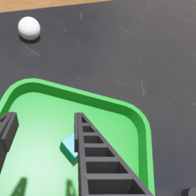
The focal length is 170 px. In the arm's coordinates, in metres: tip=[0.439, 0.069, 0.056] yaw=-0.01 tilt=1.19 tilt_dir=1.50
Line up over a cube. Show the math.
Cube: pixel (69, 147)
Spot straight below the gripper: (43, 160)
Gap right in the picture: about 0.030 m
Gap up in the picture: about 0.009 m
Picture right, in the arm's axes = (cos(yaw), sin(yaw)) = (cos(-0.01), sin(-0.01)) = (1.000, -0.010)
Picture up, in the arm's axes = (-sin(yaw), cos(yaw)) = (0.010, 1.000)
Move = gap right * picture right + gap up * picture up = 0.030 * (1.000, -0.010) + 0.009 * (0.010, 1.000) = (0.030, 0.009) m
New position = tip + move = (0.439, 0.069) + (0.030, 0.009) = (0.469, 0.078) m
Distance to move = sqrt(0.030^2 + 0.009^2) = 0.031 m
Lined up before the move (within 0.02 m)? 0.031 >= 0.02, so no
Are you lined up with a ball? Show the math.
Ball: pixel (29, 28)
Spot straight below the gripper: (43, 160)
Gap right in the picture: about -0.050 m
Gap up in the picture: about 0.233 m
Picture right, in the arm's axes = (cos(yaw), sin(yaw)) = (cos(-0.01), sin(-0.01)) = (1.000, -0.010)
Picture up, in the arm's axes = (-sin(yaw), cos(yaw)) = (0.010, 1.000)
Move = gap right * picture right + gap up * picture up = -0.050 * (1.000, -0.010) + 0.233 * (0.010, 1.000) = (-0.048, 0.234) m
New position = tip + move = (0.439, 0.069) + (-0.048, 0.234) = (0.391, 0.303) m
Distance to move = sqrt((-0.048)^2 + 0.234^2) = 0.239 m
Lined up (within 0.02 m)? 0.239 >= 0.02, so no
